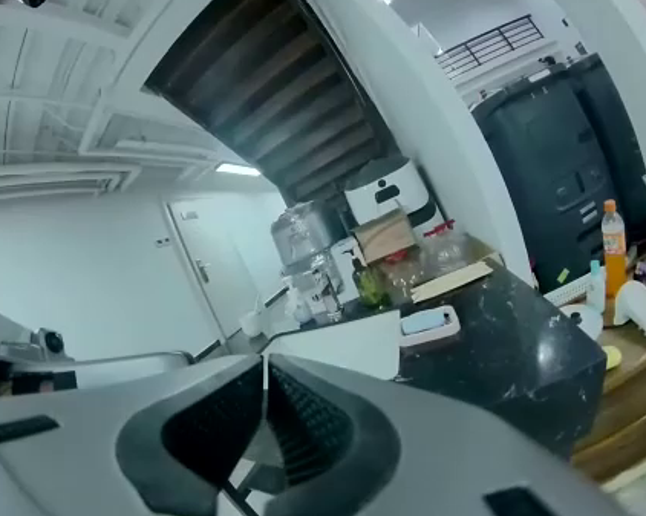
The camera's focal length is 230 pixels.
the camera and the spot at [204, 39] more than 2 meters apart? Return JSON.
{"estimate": false}
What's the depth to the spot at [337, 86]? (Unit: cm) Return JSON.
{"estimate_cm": 174.7}
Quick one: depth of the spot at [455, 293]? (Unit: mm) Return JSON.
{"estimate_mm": 543}
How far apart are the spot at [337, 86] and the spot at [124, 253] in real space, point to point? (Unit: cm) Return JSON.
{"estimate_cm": 264.1}
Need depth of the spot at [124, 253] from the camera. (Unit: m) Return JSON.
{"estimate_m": 1.812}
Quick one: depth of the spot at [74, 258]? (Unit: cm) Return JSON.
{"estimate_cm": 133.5}
